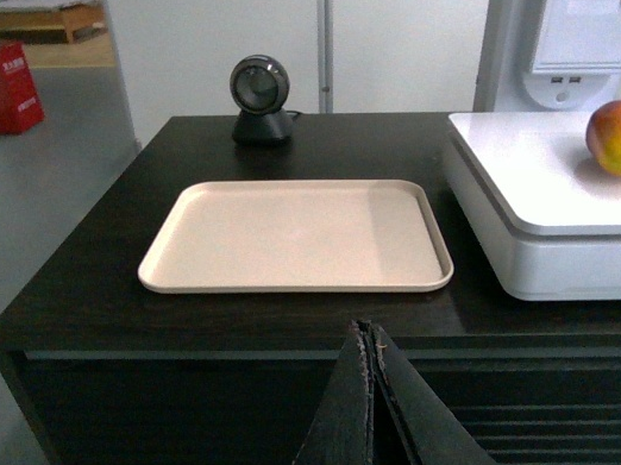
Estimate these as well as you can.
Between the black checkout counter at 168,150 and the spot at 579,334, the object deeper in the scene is the black checkout counter at 168,150.
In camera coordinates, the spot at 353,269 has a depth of 47.2 centimeters.
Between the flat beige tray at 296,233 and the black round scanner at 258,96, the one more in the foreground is the flat beige tray.
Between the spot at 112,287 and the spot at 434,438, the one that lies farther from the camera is the spot at 112,287.
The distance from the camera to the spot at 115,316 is 43.0 centimeters.
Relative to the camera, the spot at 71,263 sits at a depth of 50.3 centimeters.
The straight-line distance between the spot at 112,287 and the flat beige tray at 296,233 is 19.7 centimeters.
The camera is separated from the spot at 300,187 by 62.3 centimeters.
